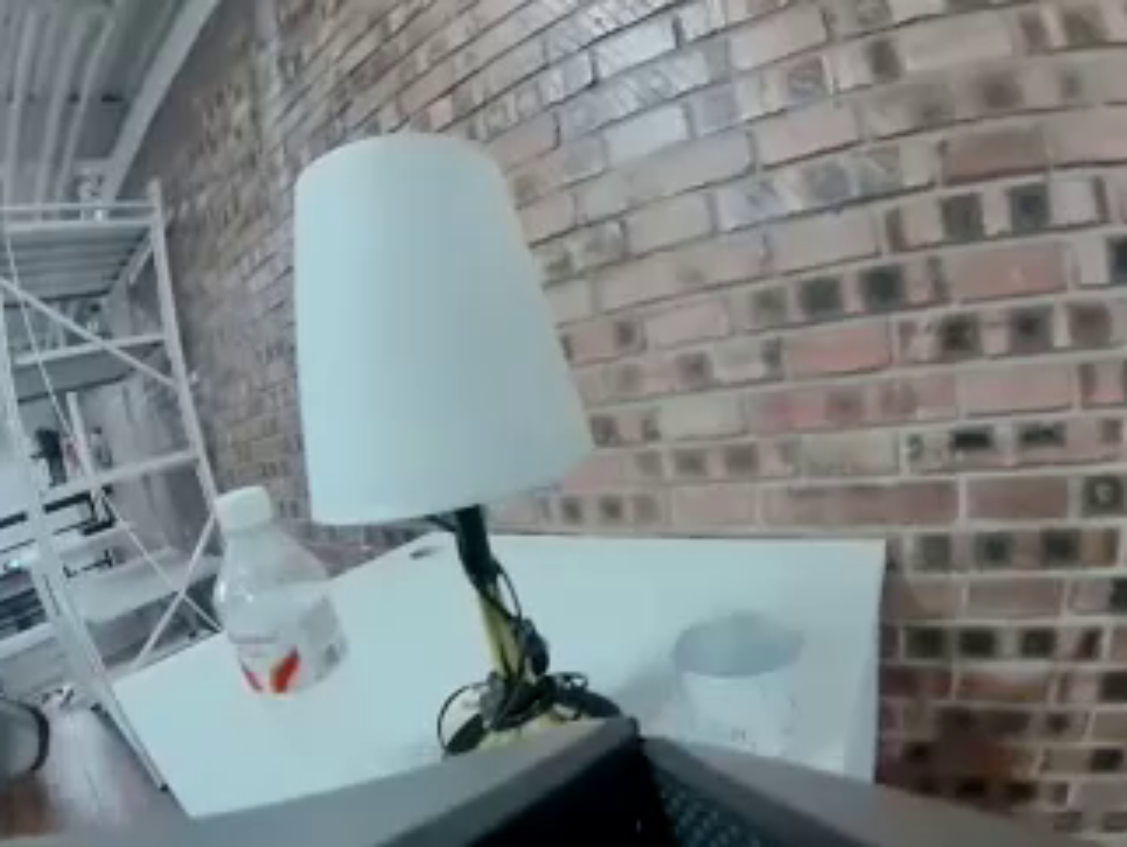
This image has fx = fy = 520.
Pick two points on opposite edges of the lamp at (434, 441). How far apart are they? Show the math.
Actual size ≈ 13.4 cm
Edge pixels: (307, 455), (586, 426)
Apparent size = √((586 - 307)² + (455 - 426)²) = 281 px
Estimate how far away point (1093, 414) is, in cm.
43.5
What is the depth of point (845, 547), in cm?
59.2
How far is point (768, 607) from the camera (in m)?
0.502
